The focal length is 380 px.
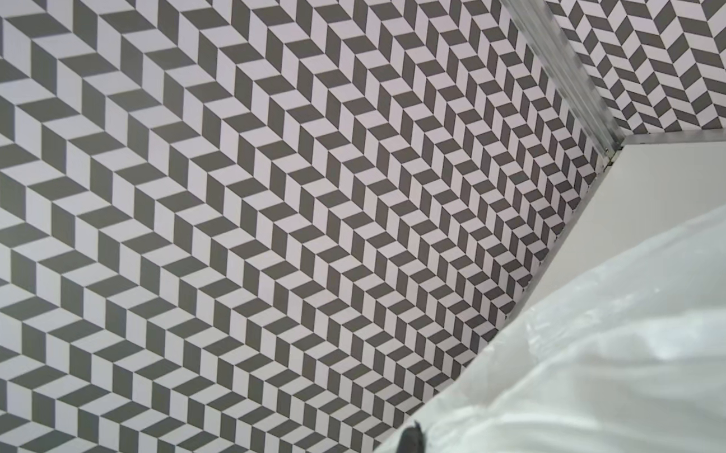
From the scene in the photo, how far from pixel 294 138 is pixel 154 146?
0.443ft

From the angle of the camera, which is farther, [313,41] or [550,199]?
[550,199]

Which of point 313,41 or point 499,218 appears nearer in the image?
point 313,41

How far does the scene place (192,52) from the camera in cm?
37.9

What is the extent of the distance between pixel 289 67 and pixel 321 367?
345 millimetres

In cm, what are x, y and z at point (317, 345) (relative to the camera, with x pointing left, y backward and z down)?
(5.5, -49.1, 14.3)

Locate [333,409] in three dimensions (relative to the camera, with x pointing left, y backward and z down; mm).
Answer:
(37, -523, 233)

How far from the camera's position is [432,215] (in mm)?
512

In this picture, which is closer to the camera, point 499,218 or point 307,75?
point 307,75

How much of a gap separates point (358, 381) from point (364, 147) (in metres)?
0.299

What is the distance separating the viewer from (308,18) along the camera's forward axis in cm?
40.4

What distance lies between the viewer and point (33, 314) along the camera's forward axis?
0.386 metres

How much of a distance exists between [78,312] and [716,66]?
0.708 m

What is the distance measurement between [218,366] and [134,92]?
28.5 cm

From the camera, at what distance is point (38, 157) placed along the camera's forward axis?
0.362 metres

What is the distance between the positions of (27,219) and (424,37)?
1.445ft

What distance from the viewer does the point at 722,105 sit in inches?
15.84

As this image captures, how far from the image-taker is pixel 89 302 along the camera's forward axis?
0.398 meters

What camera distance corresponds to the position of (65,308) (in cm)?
39.3

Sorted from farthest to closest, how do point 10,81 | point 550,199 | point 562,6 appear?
point 550,199 → point 562,6 → point 10,81

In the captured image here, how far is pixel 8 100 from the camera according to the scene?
13.71 inches

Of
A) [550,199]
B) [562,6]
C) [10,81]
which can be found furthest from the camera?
[550,199]

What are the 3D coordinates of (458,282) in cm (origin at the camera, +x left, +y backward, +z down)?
(-14.7, -55.9, 7.9)
